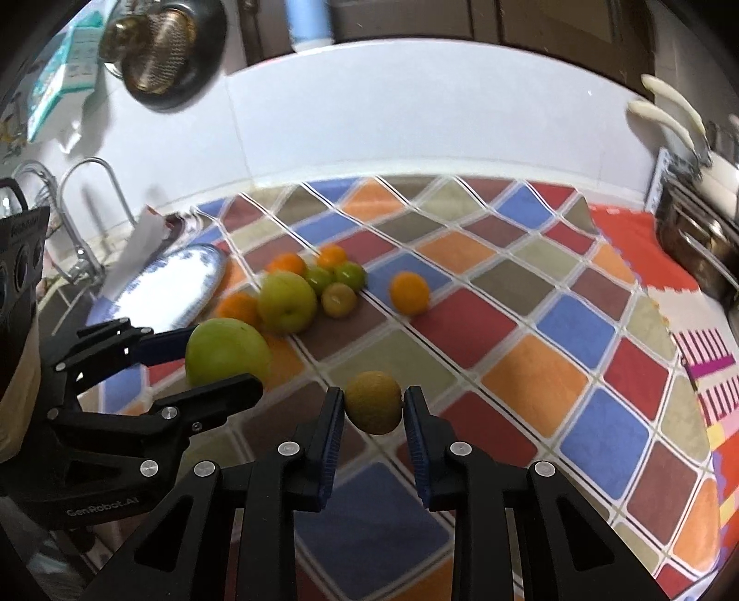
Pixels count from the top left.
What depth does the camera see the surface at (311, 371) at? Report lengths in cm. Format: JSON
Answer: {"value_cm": 20.8}
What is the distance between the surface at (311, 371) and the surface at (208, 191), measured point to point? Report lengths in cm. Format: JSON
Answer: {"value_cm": 42.2}
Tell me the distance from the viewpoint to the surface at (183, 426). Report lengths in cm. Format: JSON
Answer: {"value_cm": 8.9}
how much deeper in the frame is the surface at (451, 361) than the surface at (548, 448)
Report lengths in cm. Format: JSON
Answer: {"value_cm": 5.6}
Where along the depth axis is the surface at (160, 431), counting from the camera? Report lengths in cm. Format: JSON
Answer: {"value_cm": 7.8}
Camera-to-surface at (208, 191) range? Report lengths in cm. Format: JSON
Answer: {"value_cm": 41.7}
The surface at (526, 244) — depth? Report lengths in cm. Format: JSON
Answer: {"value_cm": 29.7}
